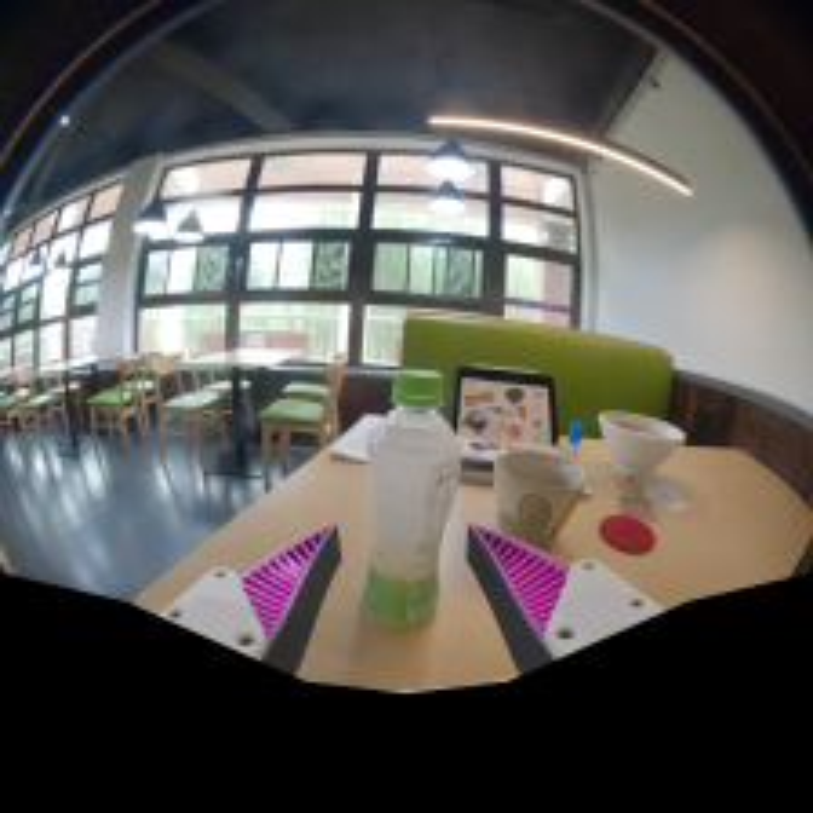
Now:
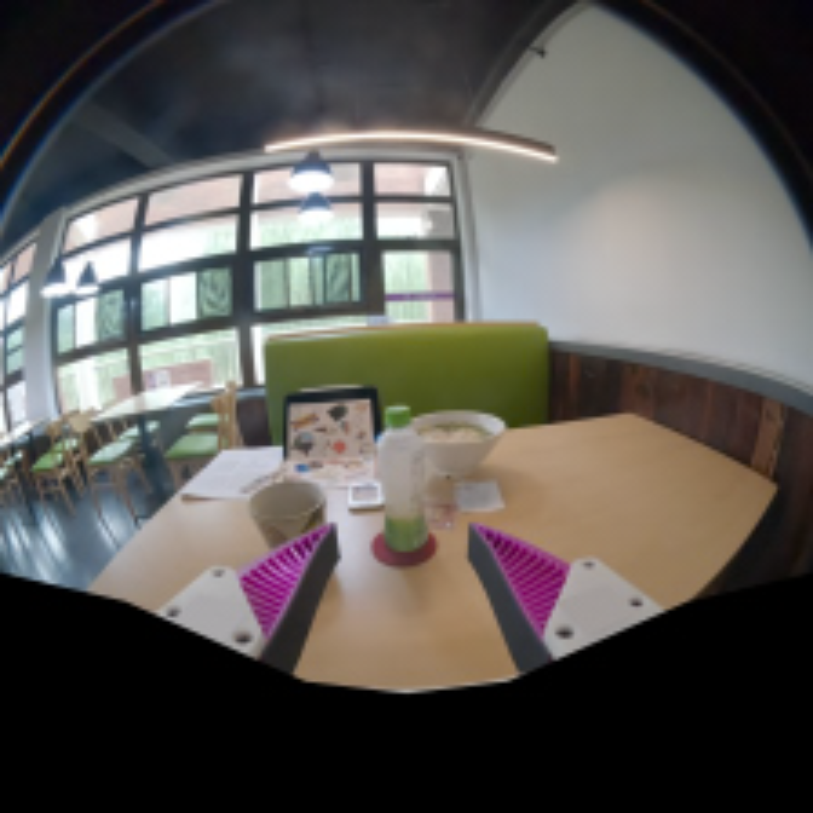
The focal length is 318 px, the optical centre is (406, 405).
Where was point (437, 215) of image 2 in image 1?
[556, 228]
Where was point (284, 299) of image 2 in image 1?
[403, 284]
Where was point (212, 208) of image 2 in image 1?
[333, 182]
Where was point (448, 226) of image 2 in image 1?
[568, 240]
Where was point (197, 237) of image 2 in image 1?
[316, 208]
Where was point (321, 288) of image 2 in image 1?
[442, 279]
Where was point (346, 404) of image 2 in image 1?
[524, 389]
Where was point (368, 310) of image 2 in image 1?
[487, 309]
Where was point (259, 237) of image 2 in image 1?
[380, 219]
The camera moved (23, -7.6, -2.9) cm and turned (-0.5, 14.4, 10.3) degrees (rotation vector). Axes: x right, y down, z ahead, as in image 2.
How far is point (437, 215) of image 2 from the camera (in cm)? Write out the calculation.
In image 1: (556, 228)
Lens distortion: too large to triangulate
Depth ≈ 310.8 cm
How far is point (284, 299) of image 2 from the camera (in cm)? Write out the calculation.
In image 1: (403, 284)
Lens distortion: too large to triangulate
Depth ≈ 290.3 cm
